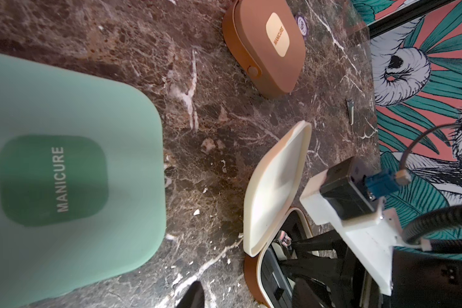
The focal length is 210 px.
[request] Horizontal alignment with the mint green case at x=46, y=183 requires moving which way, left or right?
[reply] left
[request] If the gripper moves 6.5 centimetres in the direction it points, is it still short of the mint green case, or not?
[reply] no
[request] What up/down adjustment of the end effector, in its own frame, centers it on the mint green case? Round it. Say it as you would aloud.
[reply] up four centimetres
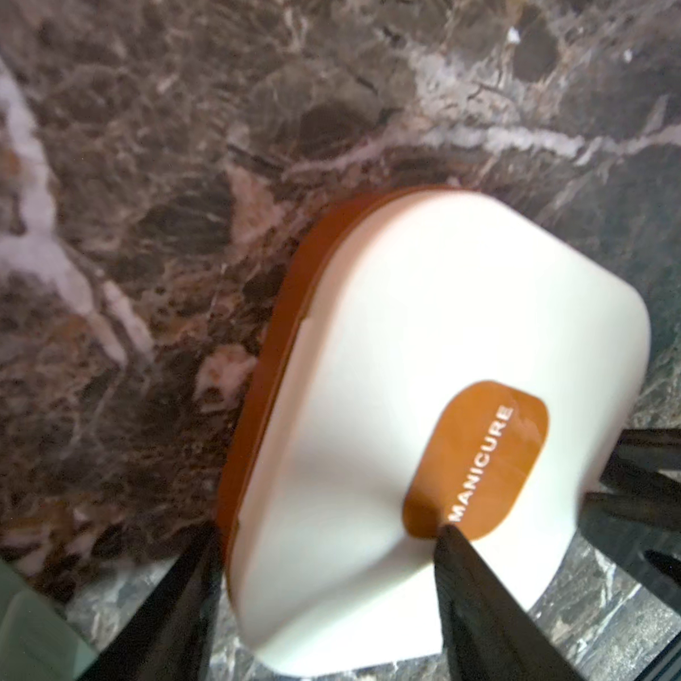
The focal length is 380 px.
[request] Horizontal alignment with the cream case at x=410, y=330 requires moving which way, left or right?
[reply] right
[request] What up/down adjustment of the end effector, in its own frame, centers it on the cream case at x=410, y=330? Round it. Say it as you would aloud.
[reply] up six centimetres
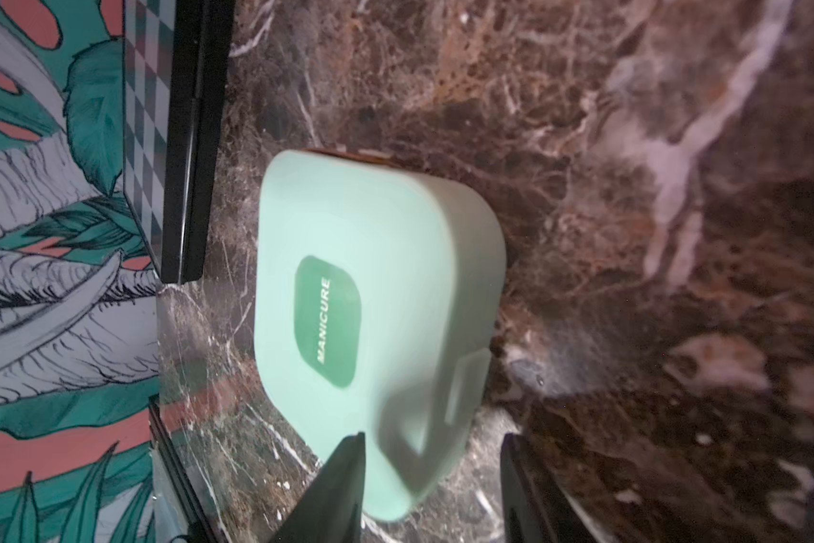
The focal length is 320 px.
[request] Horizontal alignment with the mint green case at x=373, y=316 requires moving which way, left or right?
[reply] left
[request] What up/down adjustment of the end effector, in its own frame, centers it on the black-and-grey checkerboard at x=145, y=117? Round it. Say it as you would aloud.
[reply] up seven centimetres
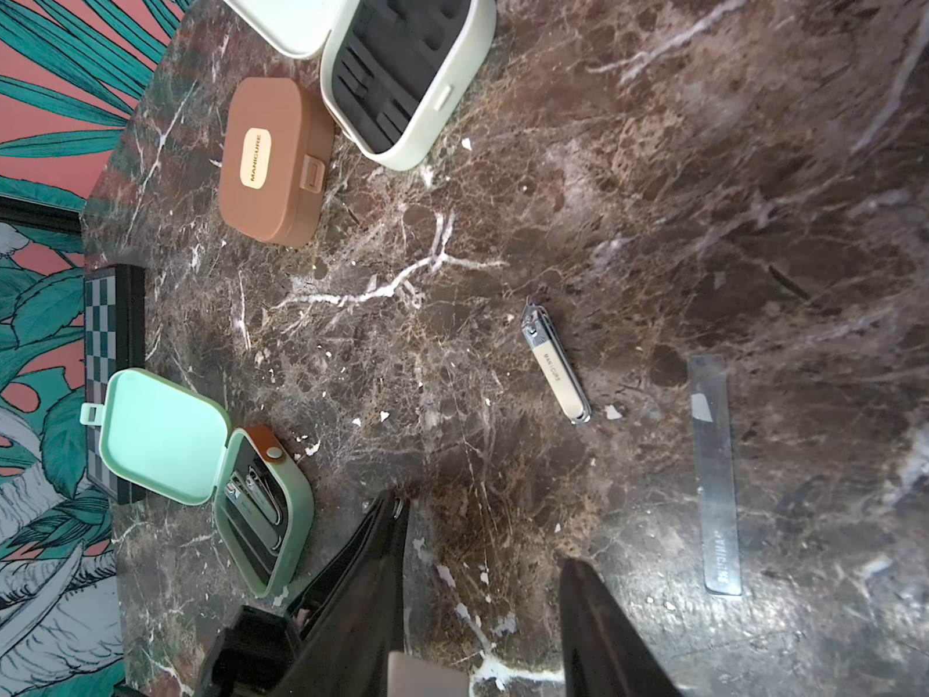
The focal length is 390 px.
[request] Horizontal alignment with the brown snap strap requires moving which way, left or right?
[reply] left
